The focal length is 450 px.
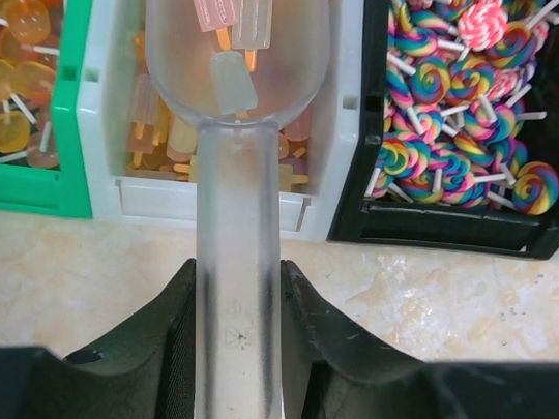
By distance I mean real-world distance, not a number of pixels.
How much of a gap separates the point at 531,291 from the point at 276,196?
21.4cm

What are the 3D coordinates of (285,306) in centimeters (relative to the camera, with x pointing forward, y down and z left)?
(11.4, 2.5, -0.1)

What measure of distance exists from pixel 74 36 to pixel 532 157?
24.1cm

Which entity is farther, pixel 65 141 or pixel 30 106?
pixel 30 106

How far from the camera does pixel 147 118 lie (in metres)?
0.24

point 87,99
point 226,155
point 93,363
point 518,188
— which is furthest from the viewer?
point 518,188

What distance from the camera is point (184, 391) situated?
88 mm

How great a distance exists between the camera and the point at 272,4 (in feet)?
0.44

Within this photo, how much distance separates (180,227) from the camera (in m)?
0.25

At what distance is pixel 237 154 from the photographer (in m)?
0.13

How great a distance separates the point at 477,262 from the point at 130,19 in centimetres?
23.5

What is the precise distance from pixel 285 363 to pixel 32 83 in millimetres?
207

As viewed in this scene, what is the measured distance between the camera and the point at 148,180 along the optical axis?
22.0cm

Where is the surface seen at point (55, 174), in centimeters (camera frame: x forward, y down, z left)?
(20.9, -1.7, 10.9)

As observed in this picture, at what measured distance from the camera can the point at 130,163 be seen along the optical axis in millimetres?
237

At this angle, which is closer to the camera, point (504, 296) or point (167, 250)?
point (167, 250)

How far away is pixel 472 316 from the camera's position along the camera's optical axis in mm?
272

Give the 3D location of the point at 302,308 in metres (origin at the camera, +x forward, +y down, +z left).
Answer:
(0.104, 0.023, -0.005)

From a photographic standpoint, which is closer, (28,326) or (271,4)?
(271,4)

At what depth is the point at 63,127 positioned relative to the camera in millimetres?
187

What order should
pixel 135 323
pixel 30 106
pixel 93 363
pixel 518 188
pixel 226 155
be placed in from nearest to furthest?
pixel 93 363 < pixel 135 323 < pixel 226 155 < pixel 30 106 < pixel 518 188

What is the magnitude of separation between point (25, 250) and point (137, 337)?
0.20 m

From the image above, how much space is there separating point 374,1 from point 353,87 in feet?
0.14
